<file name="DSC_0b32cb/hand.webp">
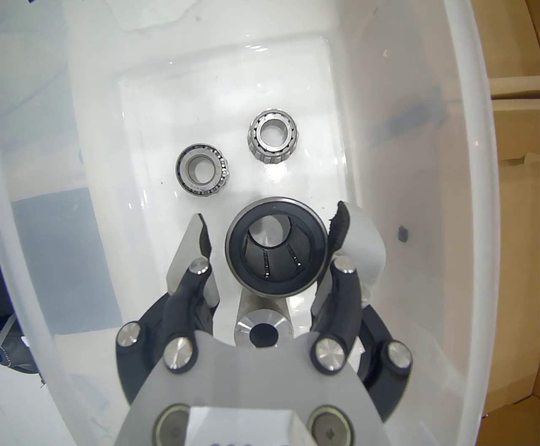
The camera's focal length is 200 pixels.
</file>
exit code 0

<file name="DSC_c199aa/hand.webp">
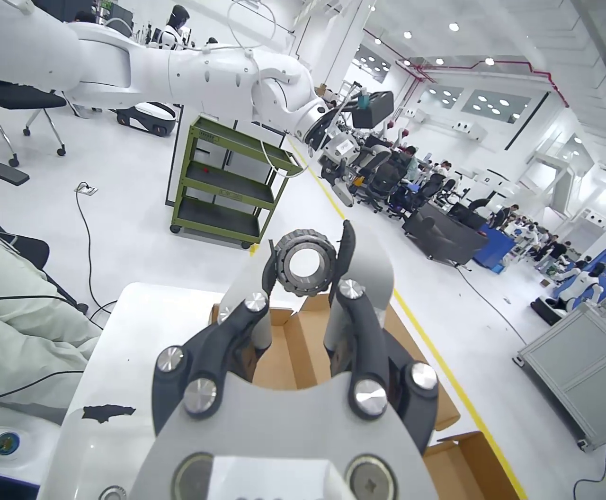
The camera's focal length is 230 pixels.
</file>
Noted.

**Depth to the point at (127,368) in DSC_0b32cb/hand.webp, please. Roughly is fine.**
0.06 meters or so.

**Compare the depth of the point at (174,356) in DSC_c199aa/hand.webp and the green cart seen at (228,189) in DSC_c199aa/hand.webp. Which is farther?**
Looks like the green cart seen at (228,189) in DSC_c199aa/hand.webp.

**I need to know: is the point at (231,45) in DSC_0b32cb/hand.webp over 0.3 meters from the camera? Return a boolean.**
False

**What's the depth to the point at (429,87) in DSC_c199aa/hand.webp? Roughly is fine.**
6.12 meters, roughly.

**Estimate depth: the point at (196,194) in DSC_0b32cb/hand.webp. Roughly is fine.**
0.15 meters from the camera.

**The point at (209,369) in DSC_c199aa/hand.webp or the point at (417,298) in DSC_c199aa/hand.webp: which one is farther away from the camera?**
The point at (417,298) in DSC_c199aa/hand.webp is further away.

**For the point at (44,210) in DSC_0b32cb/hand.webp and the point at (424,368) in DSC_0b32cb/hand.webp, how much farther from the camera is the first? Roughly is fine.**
It's 0.06 meters deeper.

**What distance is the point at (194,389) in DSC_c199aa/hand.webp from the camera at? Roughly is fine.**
Approximately 0.06 meters.

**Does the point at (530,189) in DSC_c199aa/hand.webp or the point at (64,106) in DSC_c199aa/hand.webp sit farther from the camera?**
I'd go with the point at (530,189) in DSC_c199aa/hand.webp.

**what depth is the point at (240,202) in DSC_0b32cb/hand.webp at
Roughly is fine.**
Its depth is about 0.16 meters.

